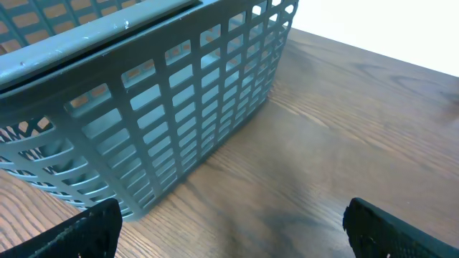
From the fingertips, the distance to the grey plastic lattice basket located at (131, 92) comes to 115 millimeters.
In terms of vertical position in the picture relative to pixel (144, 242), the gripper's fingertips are further up.
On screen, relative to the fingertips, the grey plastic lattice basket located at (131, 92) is higher.
